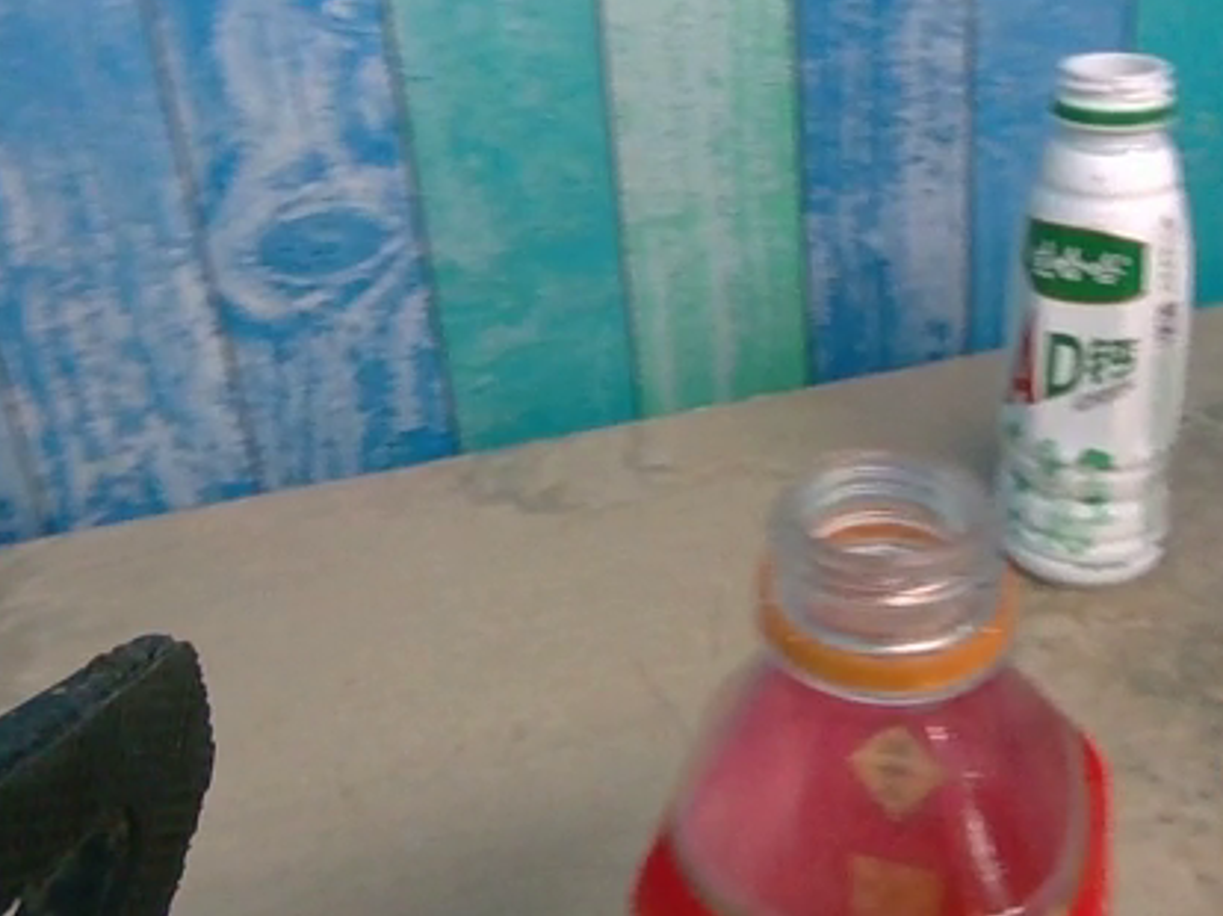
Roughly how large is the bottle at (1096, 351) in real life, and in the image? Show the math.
Real size ≈ 19.8 cm
Endpoints: (1076, 584), (1122, 54)
Size in the image = √((1122 - 1076)² + (584 - 54)²) = 532 px
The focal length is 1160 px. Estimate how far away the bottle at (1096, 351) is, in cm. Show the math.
Distance from the camera = focal length · real size / size in the image = 1160 · 19.8 / 532 = 43.2 cm
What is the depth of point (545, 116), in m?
0.542
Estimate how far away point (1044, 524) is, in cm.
43.9
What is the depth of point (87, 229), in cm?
49.9
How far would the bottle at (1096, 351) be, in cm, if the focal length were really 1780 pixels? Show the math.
Distance from the camera = focal length · real size / size in the image = 1780 · 19.8 / 532 = 66.2 cm
